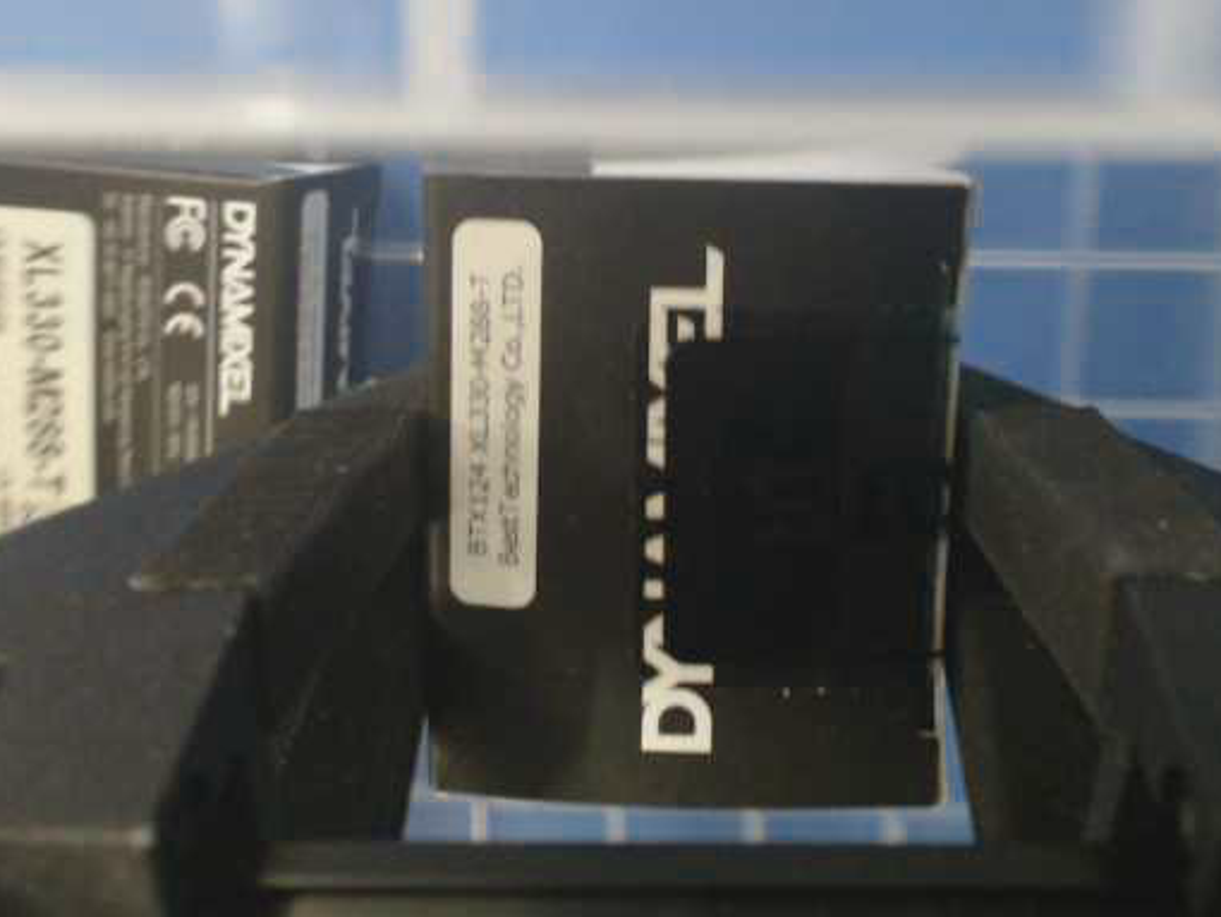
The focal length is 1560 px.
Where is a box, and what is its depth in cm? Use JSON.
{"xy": [570, 319], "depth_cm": 13.3}
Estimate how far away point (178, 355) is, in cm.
18.8
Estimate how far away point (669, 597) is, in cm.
13.7
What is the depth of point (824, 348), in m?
0.13
